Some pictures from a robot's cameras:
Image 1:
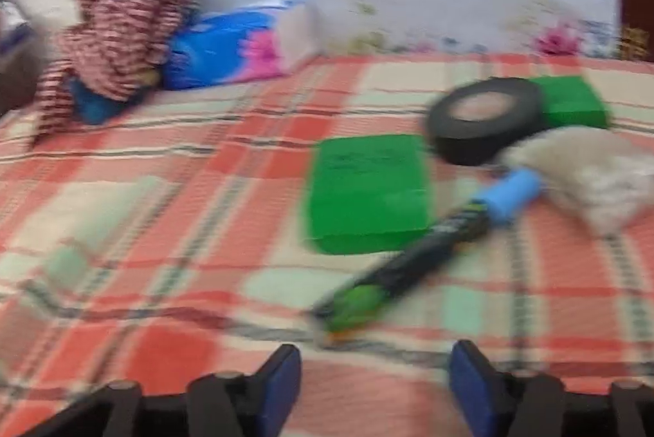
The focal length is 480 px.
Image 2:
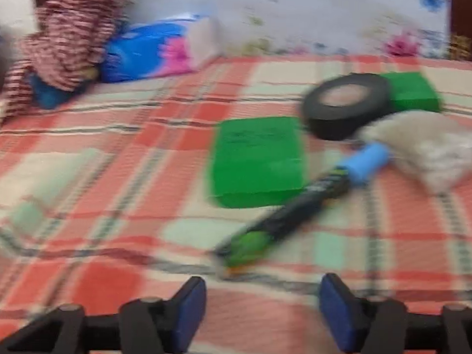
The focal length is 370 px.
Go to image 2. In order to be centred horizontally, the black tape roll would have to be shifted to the left.
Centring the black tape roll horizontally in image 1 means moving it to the left.
